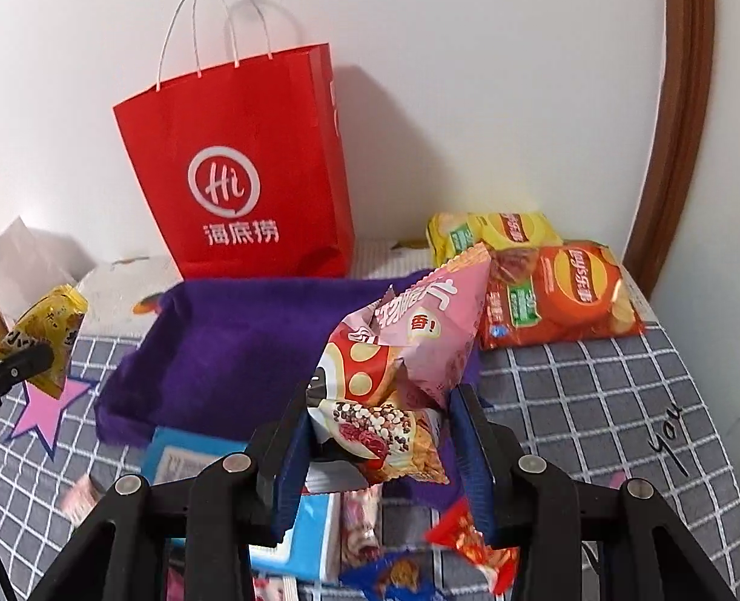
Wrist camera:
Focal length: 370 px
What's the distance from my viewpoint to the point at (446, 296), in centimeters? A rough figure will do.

12 cm or so.

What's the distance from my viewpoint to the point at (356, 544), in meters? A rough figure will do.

Around 0.21 m.

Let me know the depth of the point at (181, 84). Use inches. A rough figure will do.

Close to 11 in.

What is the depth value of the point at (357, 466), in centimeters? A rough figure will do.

Looks like 10 cm.

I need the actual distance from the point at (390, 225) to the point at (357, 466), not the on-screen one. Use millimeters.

Approximately 452 mm.

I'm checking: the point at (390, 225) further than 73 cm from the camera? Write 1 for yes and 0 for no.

0

